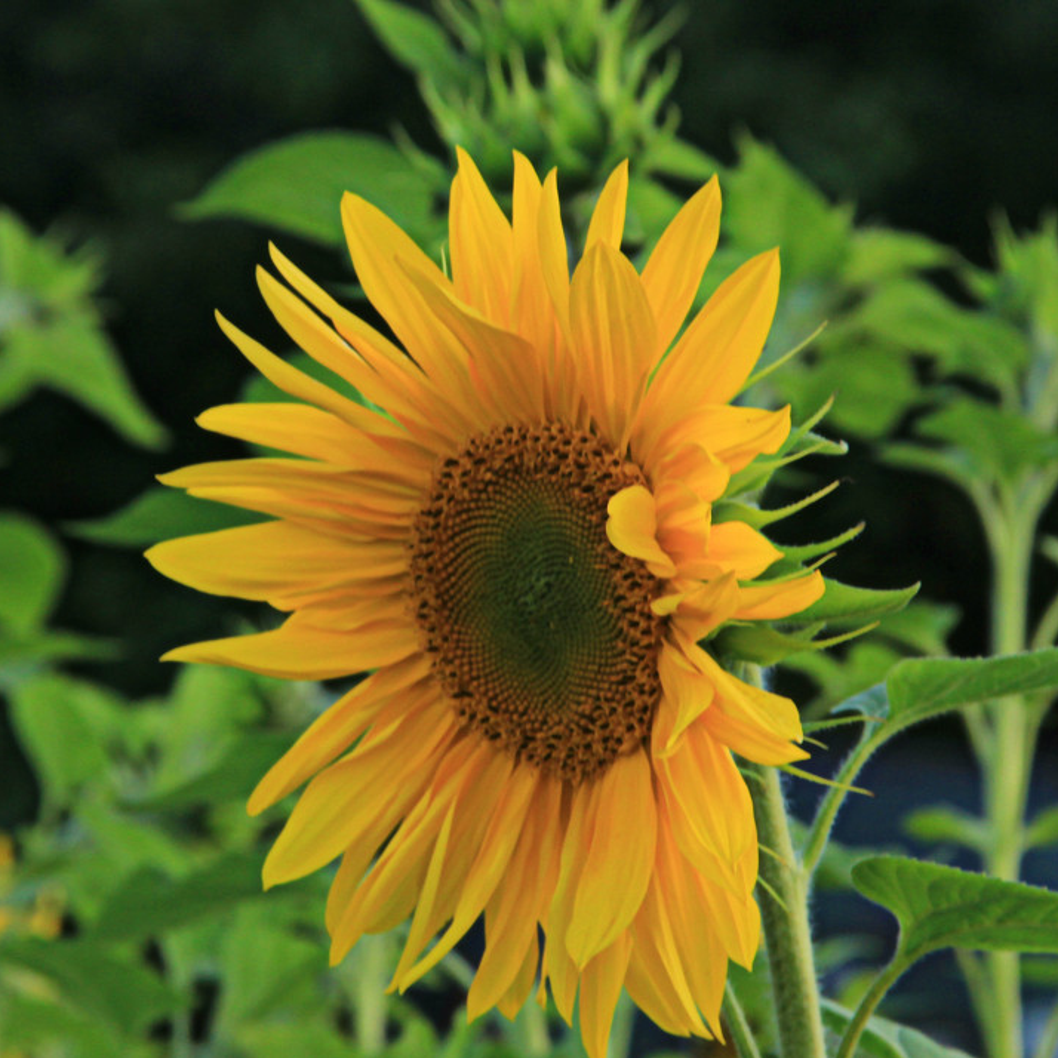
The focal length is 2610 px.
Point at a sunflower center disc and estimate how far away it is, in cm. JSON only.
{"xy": [538, 597], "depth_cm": 57.2}
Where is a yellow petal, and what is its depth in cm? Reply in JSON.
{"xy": [273, 560], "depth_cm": 59.2}
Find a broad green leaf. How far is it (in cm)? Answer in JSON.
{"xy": [1003, 915], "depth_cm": 54.6}
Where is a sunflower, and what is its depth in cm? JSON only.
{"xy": [514, 596], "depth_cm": 57.9}
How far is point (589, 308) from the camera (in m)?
0.534
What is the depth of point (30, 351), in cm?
111.2
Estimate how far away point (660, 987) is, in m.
0.543
